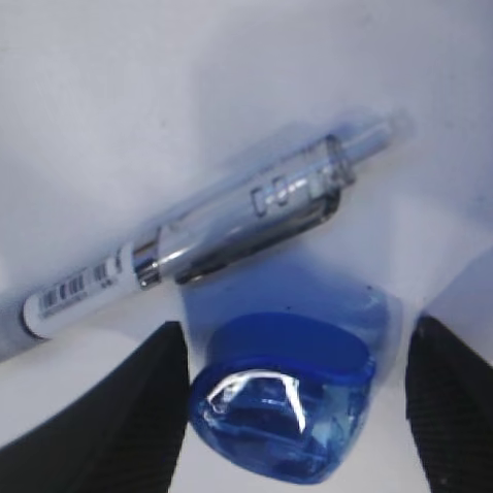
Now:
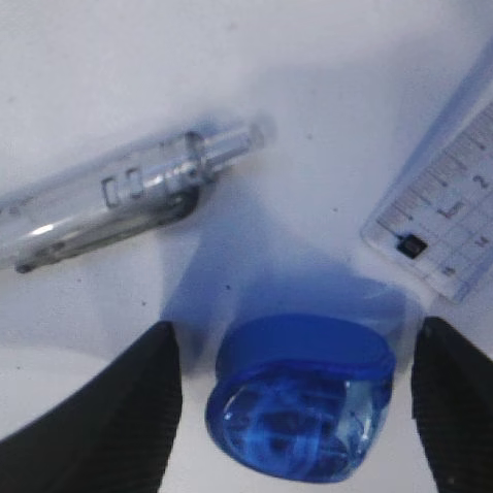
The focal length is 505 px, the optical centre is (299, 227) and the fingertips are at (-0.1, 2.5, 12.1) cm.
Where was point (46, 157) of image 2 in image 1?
[201, 171]
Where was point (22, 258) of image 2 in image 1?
[181, 270]
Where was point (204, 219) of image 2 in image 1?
[348, 218]
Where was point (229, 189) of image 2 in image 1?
[370, 186]
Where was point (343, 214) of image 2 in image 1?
[489, 203]
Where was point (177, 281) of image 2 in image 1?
[323, 282]
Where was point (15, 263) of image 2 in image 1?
[176, 275]
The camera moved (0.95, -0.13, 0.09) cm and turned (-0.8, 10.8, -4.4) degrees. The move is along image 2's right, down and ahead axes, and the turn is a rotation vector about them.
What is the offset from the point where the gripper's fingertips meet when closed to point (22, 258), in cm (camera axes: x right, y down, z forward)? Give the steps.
Same point in image 1: (181, 270)
Lens distortion: small
Corrected for the turn = (181, 270) rotated by (0.8, -10.8, 4.4) degrees = (72, 252)
Shift in x = 72 − 22 = 50 px
Pixels from centre = 72 − 299 = -227 px
Depth = (focal length × move right − pixels from centre × move ahead) / shift = (505 × 0.95 − (-227) × 0.09) / 50 = (479.75 − (-20.43)) / 50 = 500.18 / 50 = 10.0 cm
Right of the camera = (x − centre x) × depth / focal length = (22 − 299) × 10.0 / 505 = -5.5 cm
Down from the camera = (y − centre y) × depth / focal length = (258 − 227) × 10.0 / 505 = 0.6 cm
From the fingertips = (right, down, depth) − fingertips = (-5.5, 0.6, 10.0) − (-0.1, 2.5, 12.1) = (-5.4, -1.9, -2.1) cm
Between the fingers? no
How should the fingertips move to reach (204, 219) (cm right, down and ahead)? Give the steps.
Same point in image 1: (348, 218)
Lens distortion: small
Corrected for the turn = (348, 218) rotated by (0.8, -10.8, 4.4) degrees = (253, 211)
Shift in x = 253 − 204 = 49 px
Pixels from centre = 253 − 299 = -46 px
Depth = (focal length × move right − pixels from centre × move ahead) / shift = (505 × 0.95 − (-46) × 0.09) / 49 = (479.75 − (-4.14)) / 49 = 483.89 / 49 = 9.9 cm
Right of the camera = (x − centre x) × depth / focal length = (204 − 299) × 9.9 / 505 = -1.9 cm
Down from the camera = (y − centre y) × depth / focal length = (219 − 227) × 9.9 / 505 = -0.2 cm
From the fingertips = (right, down, depth) − fingertips = (-1.9, -0.2, 9.9) − (-0.1, 2.5, 12.1) = (-1.8, -2.7, -2.2) cm
Between the fingers? no
